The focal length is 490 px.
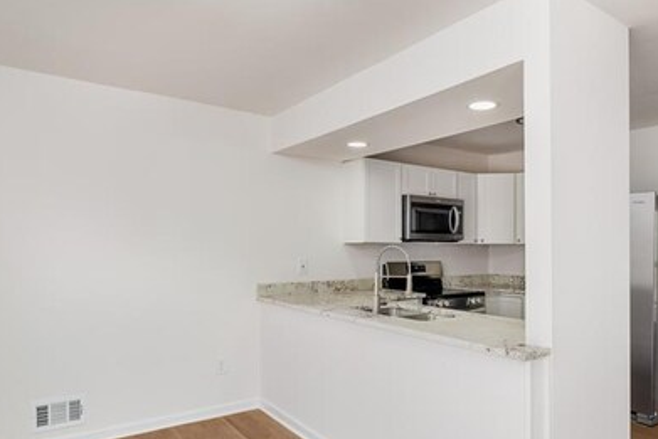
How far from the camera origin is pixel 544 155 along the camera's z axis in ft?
6.55

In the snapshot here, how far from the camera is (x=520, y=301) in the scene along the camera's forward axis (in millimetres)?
4850

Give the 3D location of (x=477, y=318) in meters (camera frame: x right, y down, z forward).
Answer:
(0.87, 0.58, 2.81)

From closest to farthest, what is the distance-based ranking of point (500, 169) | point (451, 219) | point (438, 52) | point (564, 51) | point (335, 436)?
point (564, 51)
point (438, 52)
point (335, 436)
point (451, 219)
point (500, 169)

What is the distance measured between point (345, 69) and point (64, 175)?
1957mm

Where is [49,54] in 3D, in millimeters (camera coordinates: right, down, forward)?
(-1587, -933, 3001)

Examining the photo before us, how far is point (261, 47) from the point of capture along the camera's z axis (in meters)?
2.81

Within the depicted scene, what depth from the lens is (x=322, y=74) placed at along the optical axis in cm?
318

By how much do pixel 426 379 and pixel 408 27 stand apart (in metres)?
1.73

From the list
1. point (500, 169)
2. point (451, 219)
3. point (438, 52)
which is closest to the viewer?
point (438, 52)

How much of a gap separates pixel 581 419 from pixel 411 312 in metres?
1.37

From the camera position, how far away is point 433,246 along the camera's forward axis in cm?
525

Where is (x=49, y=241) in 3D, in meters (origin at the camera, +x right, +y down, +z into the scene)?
(-1.79, 0.15, 3.31)

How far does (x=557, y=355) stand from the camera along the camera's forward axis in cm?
195

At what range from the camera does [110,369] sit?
3.45 m

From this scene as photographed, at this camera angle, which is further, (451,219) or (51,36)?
(451,219)

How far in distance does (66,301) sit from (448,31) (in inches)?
113

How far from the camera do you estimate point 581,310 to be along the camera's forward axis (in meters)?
2.08

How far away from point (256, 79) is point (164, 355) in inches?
81.3

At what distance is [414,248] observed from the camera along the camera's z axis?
507 centimetres

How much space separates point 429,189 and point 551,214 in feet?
9.34

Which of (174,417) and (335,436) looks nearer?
(335,436)

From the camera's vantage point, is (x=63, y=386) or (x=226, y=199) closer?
(x=63, y=386)
